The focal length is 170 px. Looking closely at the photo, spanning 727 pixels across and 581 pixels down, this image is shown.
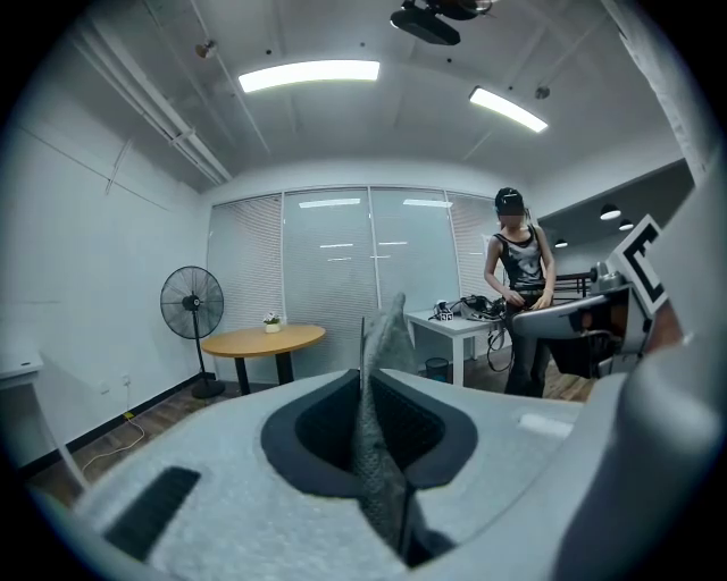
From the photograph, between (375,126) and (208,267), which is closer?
(208,267)

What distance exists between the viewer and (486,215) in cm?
226.8

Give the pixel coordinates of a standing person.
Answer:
(520, 295)

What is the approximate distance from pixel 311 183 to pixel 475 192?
2.497 metres

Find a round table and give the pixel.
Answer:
(265, 336)

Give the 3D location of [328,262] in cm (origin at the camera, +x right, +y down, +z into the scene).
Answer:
(-39.9, -26.4, 195.1)

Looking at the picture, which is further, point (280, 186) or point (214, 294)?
point (280, 186)

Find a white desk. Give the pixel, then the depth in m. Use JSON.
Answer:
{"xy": [467, 323], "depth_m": 1.116}

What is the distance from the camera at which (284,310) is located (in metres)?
1.863

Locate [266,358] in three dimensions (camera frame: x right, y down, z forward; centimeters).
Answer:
(-116.4, 87.7, 180.7)

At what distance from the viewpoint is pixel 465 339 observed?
2.076 m

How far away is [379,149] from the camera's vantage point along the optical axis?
2120mm

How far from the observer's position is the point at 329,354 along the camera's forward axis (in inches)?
74.85

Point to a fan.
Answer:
[190, 305]

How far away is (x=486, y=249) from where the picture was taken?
2.215 m

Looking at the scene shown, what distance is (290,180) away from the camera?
196.3 centimetres

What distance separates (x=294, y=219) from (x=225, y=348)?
162.2 centimetres

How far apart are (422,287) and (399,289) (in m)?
0.299

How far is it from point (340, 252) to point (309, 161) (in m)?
1.407

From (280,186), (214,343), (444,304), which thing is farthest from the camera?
(280,186)

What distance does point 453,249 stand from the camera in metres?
2.143
